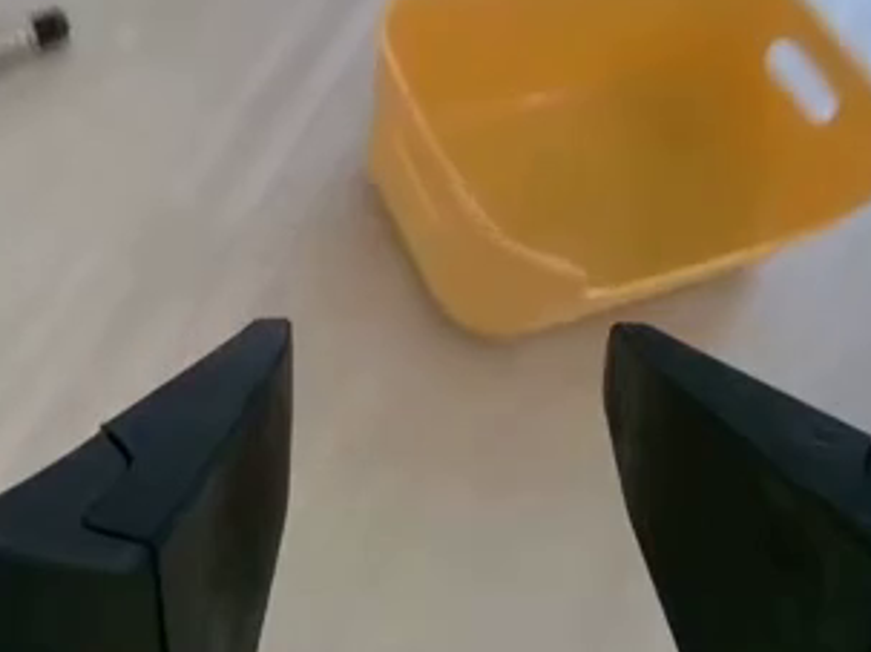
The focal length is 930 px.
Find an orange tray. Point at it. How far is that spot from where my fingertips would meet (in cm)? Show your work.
Where the fingertips would meet: pixel (427, 367), depth ≈ 11.0 cm
Orange tray: pixel (636, 170), depth ≈ 31.6 cm
Forward = object depth − fingertip depth = 31.6 − 11.0 = 20.6 cm
Right of the fingertips ≈ 9.0 cm
Down from the fingertips ≈ -3.1 cm
Straight-line distance = √(forward² + right² + down²) = √(20.6² + 9.0² + (-3.1)²) = 22.7 cm
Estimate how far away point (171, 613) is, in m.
0.063
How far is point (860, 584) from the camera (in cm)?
6.0
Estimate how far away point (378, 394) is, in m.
0.263
